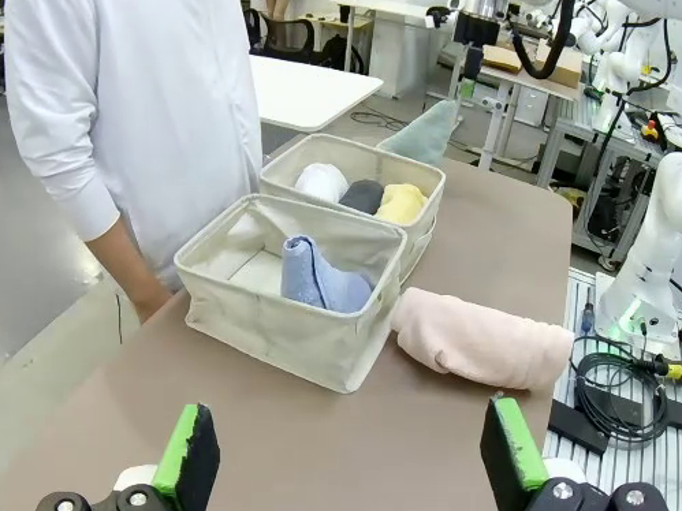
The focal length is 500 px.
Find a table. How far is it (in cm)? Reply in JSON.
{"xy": [245, 465], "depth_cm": 55.7}
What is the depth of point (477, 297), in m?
0.83
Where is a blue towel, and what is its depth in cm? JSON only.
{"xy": [325, 275], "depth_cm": 62.8}
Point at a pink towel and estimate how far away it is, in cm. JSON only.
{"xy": [483, 339], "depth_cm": 63.9}
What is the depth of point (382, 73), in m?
4.15
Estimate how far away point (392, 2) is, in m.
3.54
